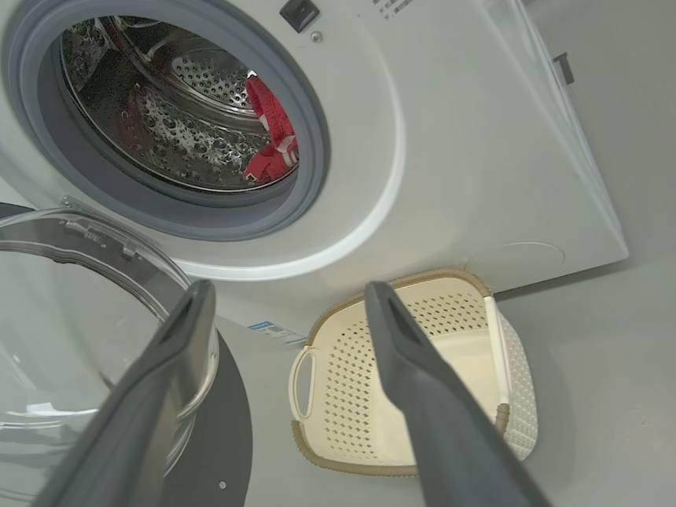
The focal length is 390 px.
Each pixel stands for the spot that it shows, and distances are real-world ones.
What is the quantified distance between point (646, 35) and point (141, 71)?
75.4 cm

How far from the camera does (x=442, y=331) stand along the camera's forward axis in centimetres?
55.6

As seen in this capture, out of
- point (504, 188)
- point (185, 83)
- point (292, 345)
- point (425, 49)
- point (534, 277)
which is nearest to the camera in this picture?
point (425, 49)

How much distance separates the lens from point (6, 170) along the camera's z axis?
1.251 feet

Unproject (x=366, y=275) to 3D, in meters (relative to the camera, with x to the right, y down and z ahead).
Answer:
(0.035, 0.028, 0.506)

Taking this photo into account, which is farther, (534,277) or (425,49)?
(534,277)

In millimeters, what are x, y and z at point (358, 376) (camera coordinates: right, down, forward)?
(30, 184, 593)

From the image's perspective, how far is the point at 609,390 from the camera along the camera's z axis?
16.74 inches

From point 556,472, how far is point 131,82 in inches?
29.26

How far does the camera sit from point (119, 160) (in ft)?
1.489

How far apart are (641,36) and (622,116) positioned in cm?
14.5

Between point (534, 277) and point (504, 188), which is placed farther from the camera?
point (534, 277)

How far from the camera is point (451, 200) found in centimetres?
38.6

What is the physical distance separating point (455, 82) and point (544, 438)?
0.373 m

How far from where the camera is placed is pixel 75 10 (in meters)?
0.247

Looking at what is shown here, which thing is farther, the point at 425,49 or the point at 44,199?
the point at 44,199

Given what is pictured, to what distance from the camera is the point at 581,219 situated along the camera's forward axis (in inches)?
15.81

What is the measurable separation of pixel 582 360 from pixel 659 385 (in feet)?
0.220

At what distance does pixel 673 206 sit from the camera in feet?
1.557

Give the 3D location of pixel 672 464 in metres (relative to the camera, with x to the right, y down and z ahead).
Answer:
(0.289, 0.183, 0.367)

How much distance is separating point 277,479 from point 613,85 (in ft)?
2.587

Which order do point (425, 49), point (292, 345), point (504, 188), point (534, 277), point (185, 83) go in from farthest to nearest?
1. point (292, 345)
2. point (185, 83)
3. point (534, 277)
4. point (504, 188)
5. point (425, 49)

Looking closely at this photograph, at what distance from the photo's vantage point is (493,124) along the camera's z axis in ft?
1.027
